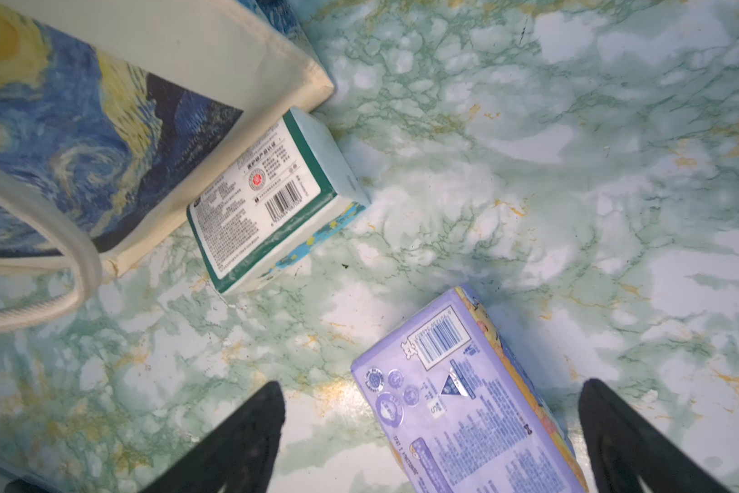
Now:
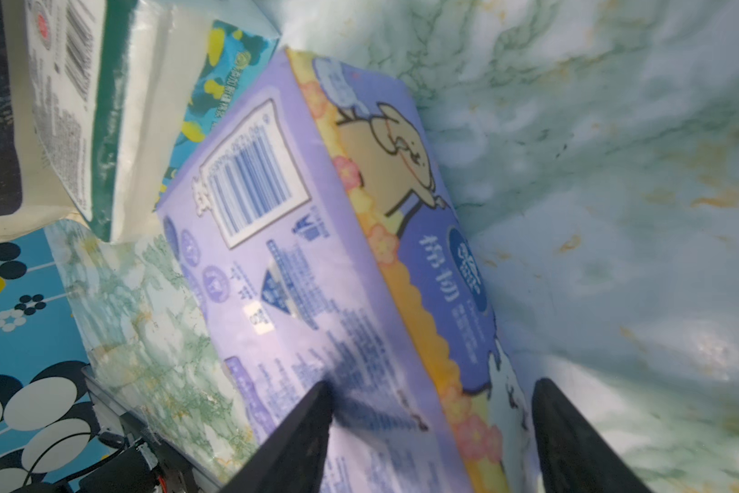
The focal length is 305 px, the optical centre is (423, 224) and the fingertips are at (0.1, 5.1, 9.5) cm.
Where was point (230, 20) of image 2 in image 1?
[357, 200]
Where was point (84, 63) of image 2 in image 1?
[286, 207]
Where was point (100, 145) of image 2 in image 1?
[266, 242]
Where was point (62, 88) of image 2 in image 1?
[254, 209]
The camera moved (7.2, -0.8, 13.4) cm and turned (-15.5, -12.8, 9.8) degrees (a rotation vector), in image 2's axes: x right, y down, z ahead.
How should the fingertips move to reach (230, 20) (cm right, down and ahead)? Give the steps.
Same point in image 1: (357, 200)
Lens distortion: small
Corrected for the turn = (357, 200) rotated by (15.5, 12.8, -9.8) degrees = (414, 121)
Shift in x = 414 - 230 = 184 px
Pixels from centre = 414 - 423 = -9 px
Depth = (focal length * move right - pixels from centre * move ahead) / shift = (305 * 7.2 - (-9) * 13.4) / 184 = (2196 - (-120.6)) / 184 = 2316.6 / 184 = 12.6 cm
Right of the camera ≈ -8.0 cm
Down from the camera ≈ -7.9 cm
From the fingertips = (right, down, depth) - fingertips = (-8.0, -7.9, 12.6) - (0.1, 5.1, 9.5) = (-8.1, -13.0, 3.1) cm
Between the fingers? no
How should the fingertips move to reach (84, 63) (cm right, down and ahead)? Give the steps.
Same point in image 1: (286, 207)
Lens distortion: small
Corrected for the turn = (286, 207) rotated by (15.5, 12.8, -9.8) degrees = (350, 143)
Shift in x = 350 - 84 = 266 px
Pixels from centre = 350 - 423 = -73 px
Depth = (focal length * move right - pixels from centre * move ahead) / shift = (305 * 7.2 - (-73) * 13.4) / 266 = (2196 - (-978.2)) / 266 = 3174.2 / 266 = 11.9 cm
Right of the camera ≈ -13.3 cm
Down from the camera ≈ -5.9 cm
From the fingertips = (right, down, depth) - fingertips = (-13.3, -5.9, 11.9) - (0.1, 5.1, 9.5) = (-13.4, -11.0, 2.4) cm
Between the fingers? no
